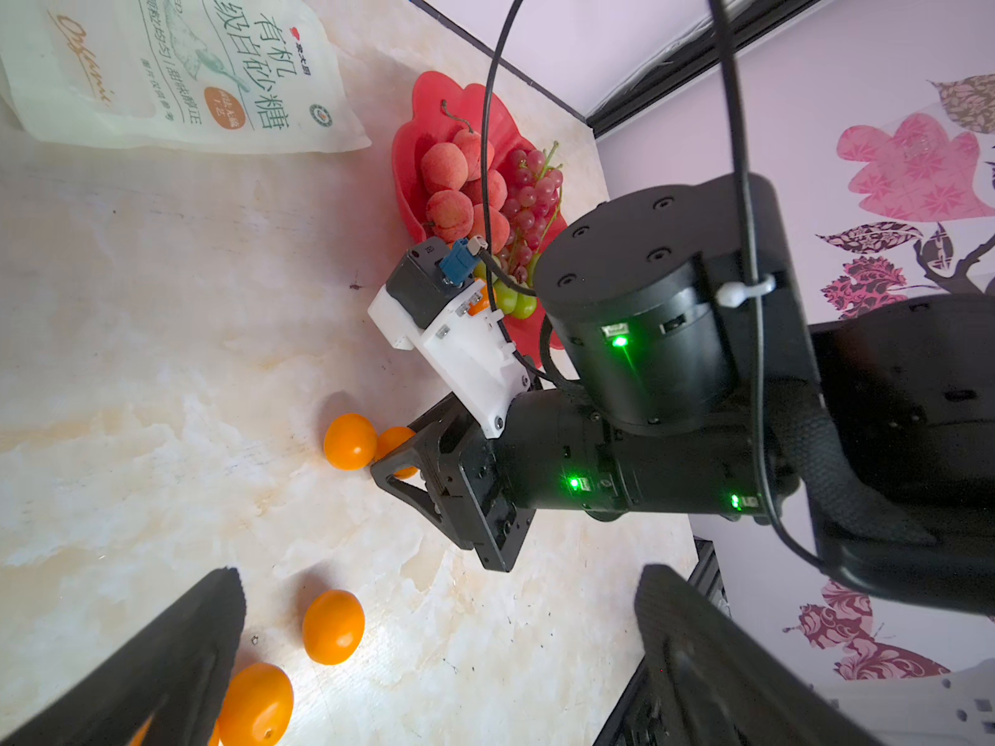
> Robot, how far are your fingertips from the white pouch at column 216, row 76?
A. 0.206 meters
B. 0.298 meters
B
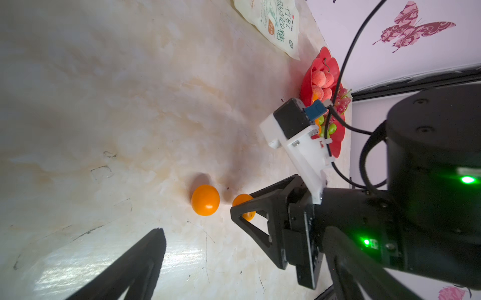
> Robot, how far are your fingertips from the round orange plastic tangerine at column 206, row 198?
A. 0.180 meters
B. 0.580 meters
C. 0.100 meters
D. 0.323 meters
C
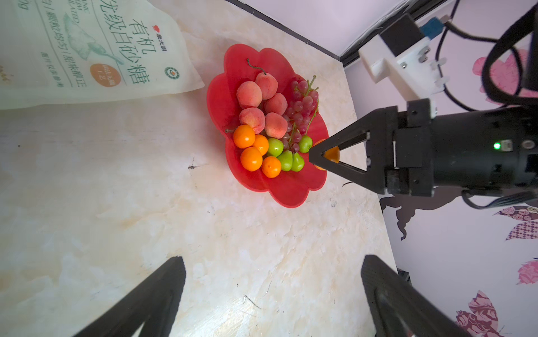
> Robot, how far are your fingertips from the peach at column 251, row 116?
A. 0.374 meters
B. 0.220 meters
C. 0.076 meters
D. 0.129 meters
B
